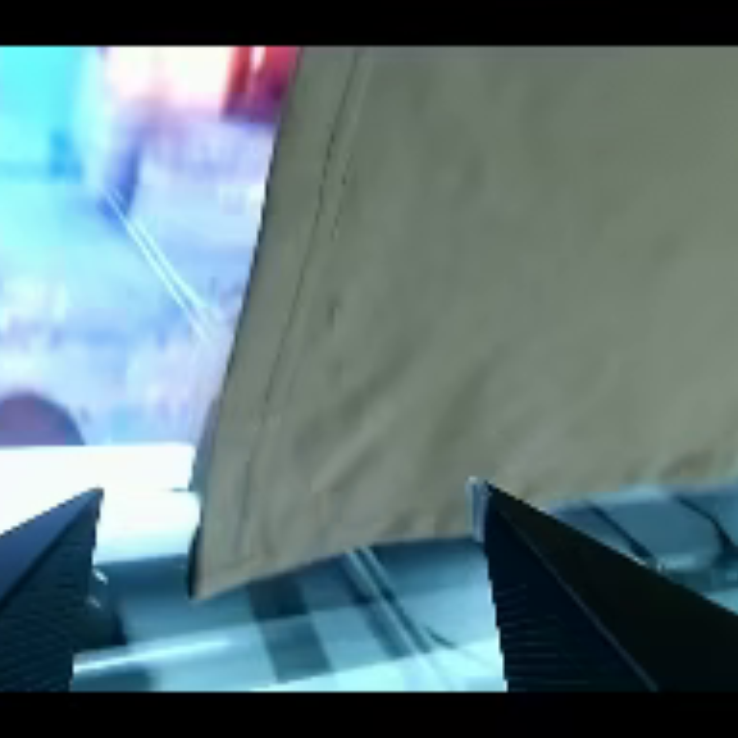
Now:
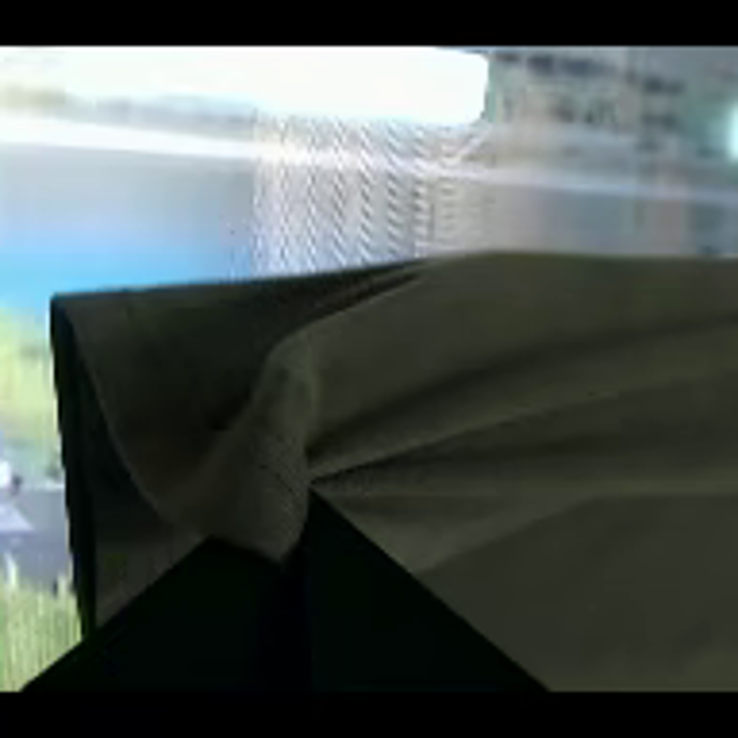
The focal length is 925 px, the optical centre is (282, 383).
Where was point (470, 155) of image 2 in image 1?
out of view
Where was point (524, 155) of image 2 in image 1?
out of view
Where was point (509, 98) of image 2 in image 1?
out of view
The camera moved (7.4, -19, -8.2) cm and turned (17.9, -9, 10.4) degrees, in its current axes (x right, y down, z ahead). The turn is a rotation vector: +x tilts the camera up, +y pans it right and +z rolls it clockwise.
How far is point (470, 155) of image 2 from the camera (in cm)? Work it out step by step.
Same point in image 1: out of view, so can't triangulate
Depth by eye: about 26.3 cm
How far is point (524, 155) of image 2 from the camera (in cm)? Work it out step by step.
Same point in image 1: out of view, so can't triangulate
Depth by eye: about 26.9 cm
